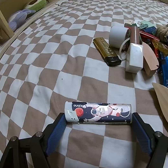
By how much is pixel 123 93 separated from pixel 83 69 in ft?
0.230

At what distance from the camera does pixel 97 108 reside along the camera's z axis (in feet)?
0.348

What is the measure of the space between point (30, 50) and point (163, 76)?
29.4 centimetres

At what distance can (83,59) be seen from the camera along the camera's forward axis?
0.539 feet

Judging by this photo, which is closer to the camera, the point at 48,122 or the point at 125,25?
the point at 48,122

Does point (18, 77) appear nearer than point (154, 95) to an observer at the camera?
No

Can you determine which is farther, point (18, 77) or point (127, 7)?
point (127, 7)

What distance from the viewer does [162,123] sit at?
3.50 inches

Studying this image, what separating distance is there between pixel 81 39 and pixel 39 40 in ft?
0.436

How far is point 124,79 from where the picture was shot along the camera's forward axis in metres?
0.137

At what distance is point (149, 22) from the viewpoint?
0.707 ft

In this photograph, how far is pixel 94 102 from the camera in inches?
4.41

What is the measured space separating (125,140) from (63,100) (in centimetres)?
9.4

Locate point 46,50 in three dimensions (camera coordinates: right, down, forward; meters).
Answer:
(-0.087, -0.075, 0.204)

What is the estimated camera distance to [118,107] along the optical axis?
10.5 centimetres

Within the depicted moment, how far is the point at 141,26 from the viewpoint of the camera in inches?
6.90

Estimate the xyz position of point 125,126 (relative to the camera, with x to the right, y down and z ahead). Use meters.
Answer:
(0.047, 0.050, 0.100)
